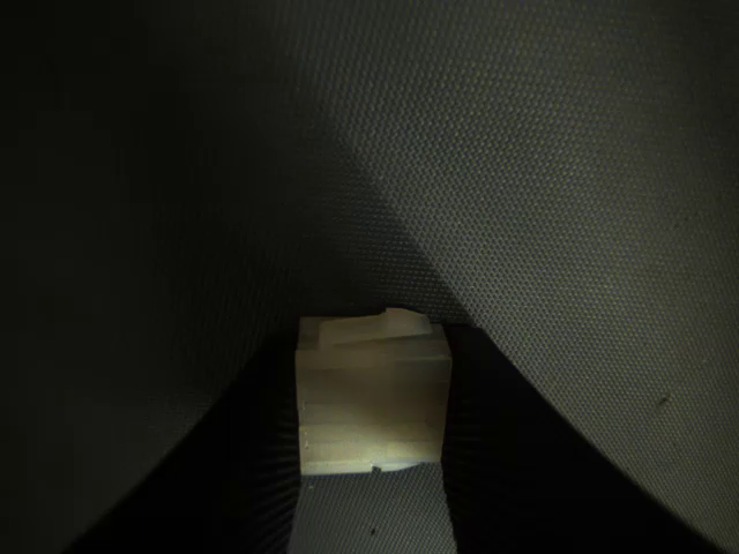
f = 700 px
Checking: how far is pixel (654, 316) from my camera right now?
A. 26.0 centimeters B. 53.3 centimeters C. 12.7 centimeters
C. 12.7 centimeters
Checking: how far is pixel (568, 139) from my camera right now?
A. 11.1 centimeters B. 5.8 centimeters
A. 11.1 centimeters
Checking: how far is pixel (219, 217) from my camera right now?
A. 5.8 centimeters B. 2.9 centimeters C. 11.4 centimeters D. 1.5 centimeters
C. 11.4 centimeters
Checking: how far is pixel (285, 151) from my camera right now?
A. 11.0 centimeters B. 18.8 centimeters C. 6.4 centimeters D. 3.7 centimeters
A. 11.0 centimeters
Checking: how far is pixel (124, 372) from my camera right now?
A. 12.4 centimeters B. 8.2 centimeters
A. 12.4 centimeters
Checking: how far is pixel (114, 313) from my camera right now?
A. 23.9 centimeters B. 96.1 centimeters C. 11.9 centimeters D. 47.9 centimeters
C. 11.9 centimeters
